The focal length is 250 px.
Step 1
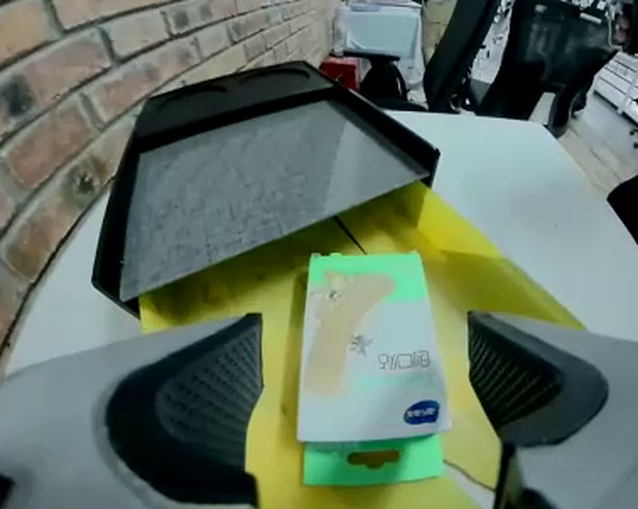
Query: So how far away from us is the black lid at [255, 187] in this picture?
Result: 16.3 cm
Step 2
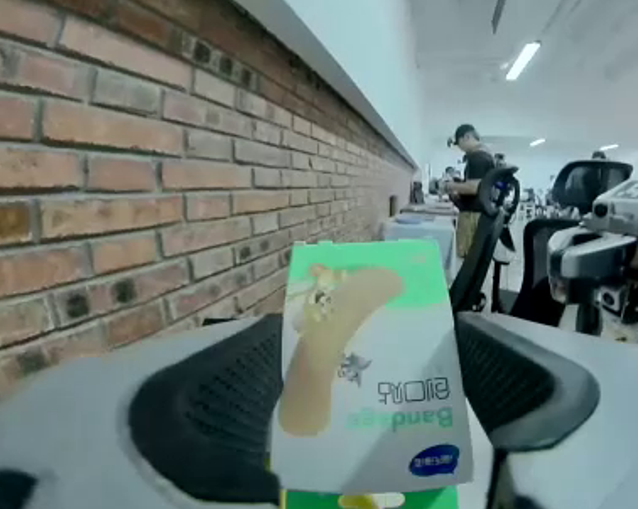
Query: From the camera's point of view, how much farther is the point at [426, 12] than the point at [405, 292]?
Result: 179.2 cm
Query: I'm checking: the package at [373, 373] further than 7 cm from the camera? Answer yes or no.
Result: yes
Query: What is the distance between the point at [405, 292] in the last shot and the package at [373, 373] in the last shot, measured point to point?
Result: 4.1 cm
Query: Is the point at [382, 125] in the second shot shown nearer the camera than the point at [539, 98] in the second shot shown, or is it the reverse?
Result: the point at [382, 125] in the second shot shown
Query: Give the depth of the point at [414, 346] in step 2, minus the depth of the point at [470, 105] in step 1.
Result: -84.9 cm
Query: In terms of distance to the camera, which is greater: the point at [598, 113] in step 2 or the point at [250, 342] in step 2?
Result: the point at [598, 113] in step 2
